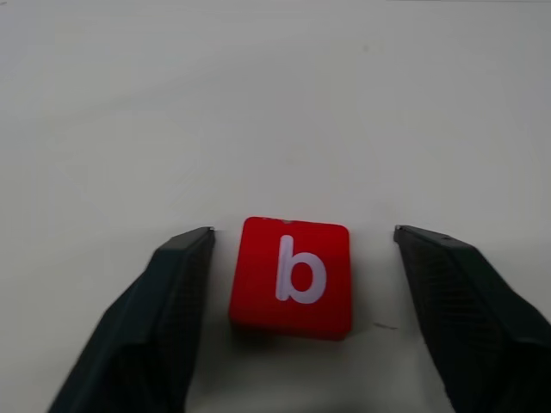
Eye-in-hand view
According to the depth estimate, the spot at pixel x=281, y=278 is 3 in from the camera.
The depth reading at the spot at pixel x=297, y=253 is 4 in.
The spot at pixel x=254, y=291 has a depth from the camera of 3 in.
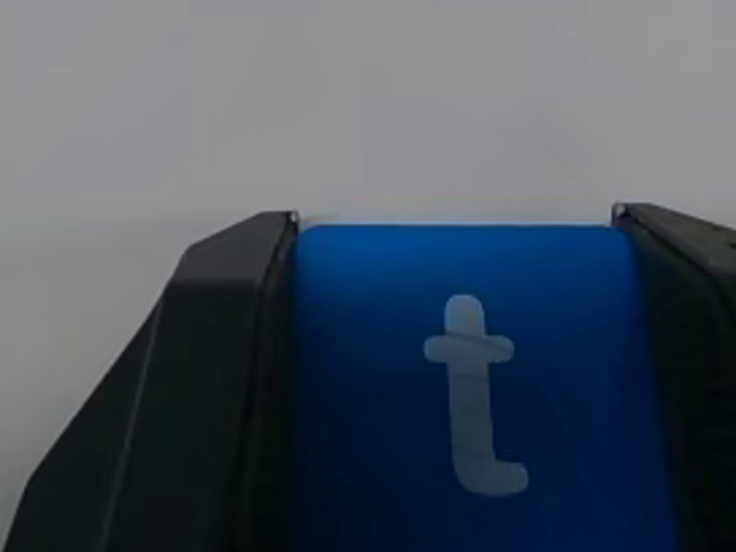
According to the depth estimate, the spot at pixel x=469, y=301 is 4 in from the camera.
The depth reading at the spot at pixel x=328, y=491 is 3 in.
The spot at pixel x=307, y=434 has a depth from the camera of 4 in.
